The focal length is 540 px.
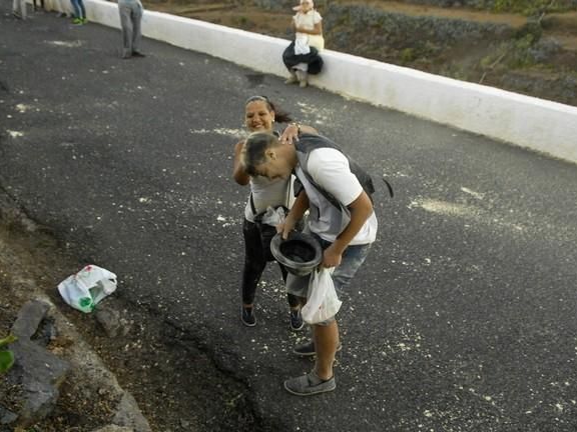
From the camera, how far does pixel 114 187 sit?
17.1 ft

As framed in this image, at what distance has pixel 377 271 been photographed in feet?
13.8

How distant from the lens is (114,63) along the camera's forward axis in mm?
9387

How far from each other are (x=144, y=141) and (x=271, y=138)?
4.10m

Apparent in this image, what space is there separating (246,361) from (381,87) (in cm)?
553

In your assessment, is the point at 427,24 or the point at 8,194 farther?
the point at 427,24

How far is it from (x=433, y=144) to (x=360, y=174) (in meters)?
4.20

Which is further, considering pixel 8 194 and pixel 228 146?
pixel 228 146

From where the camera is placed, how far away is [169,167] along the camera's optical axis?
5.74 m

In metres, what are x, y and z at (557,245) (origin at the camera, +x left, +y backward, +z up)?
(-2.29, -4.60, -0.25)

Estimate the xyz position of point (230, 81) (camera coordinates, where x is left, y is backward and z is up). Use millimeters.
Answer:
(941, -8850, 2203)

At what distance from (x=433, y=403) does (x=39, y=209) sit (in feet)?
11.8

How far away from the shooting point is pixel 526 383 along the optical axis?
3.20 meters

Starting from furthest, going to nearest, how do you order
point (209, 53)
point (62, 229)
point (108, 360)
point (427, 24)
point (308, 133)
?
1. point (427, 24)
2. point (209, 53)
3. point (62, 229)
4. point (108, 360)
5. point (308, 133)

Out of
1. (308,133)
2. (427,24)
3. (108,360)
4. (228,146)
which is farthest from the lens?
(427,24)

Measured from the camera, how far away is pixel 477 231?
479cm

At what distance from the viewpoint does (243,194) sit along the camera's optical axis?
522 cm

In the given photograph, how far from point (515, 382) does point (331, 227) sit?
5.09ft

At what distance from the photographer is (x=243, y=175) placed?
2974 mm

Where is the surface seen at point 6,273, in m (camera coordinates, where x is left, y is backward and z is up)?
(1.93, -3.71, -0.39)

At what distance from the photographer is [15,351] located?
2808mm

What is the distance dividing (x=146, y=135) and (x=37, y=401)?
4385 mm

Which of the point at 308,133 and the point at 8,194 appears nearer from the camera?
the point at 308,133
